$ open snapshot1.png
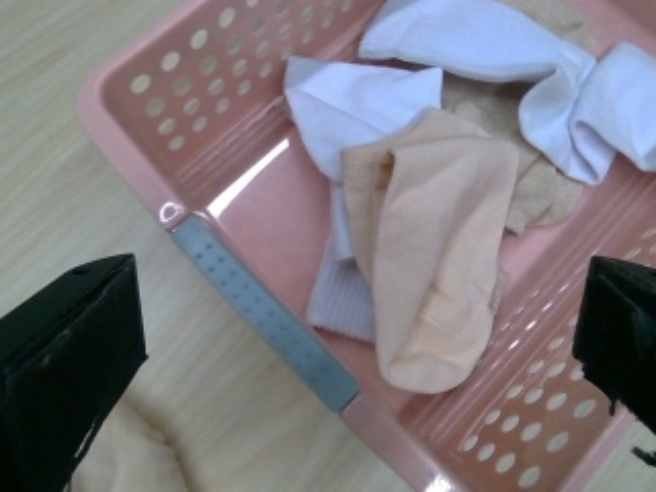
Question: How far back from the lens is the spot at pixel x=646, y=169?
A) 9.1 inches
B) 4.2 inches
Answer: A) 9.1 inches

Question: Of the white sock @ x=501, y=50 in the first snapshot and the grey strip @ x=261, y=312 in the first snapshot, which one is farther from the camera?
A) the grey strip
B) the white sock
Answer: B) the white sock

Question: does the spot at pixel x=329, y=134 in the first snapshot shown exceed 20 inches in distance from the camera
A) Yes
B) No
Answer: B) No

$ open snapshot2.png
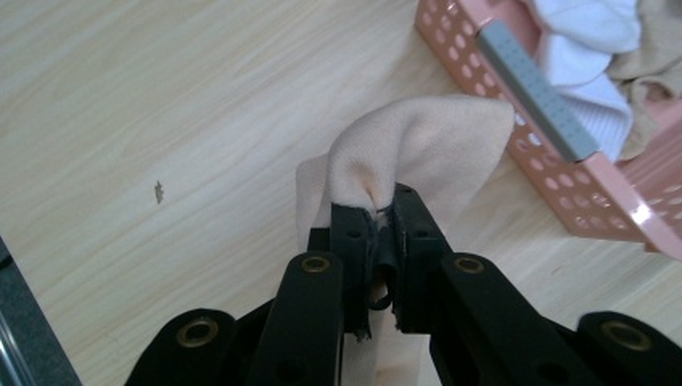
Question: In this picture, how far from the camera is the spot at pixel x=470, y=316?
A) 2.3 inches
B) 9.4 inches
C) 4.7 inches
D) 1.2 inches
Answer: A) 2.3 inches

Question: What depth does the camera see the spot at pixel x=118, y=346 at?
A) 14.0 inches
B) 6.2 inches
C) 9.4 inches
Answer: C) 9.4 inches

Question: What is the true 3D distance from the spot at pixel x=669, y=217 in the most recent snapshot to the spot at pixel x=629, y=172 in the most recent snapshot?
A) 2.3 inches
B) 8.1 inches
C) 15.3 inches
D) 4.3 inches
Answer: A) 2.3 inches

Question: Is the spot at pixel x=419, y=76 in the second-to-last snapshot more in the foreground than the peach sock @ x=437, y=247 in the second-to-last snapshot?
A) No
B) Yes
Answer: A) No

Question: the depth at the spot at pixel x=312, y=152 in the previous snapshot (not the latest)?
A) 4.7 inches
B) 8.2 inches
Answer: B) 8.2 inches

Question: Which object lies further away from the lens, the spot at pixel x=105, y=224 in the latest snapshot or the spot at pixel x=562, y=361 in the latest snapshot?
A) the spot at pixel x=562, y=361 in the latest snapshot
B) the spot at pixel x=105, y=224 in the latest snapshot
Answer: B) the spot at pixel x=105, y=224 in the latest snapshot

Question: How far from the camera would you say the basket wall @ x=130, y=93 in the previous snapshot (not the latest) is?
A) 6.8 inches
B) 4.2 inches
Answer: A) 6.8 inches

